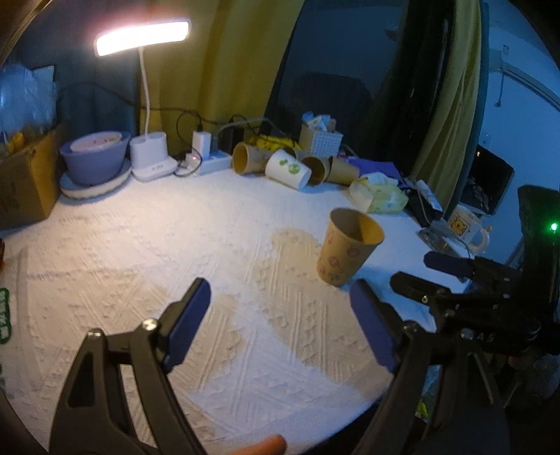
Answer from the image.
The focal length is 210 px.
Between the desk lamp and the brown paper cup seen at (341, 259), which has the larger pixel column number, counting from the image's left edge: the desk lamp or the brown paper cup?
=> the brown paper cup
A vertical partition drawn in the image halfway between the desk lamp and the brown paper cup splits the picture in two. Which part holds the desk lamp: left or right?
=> left
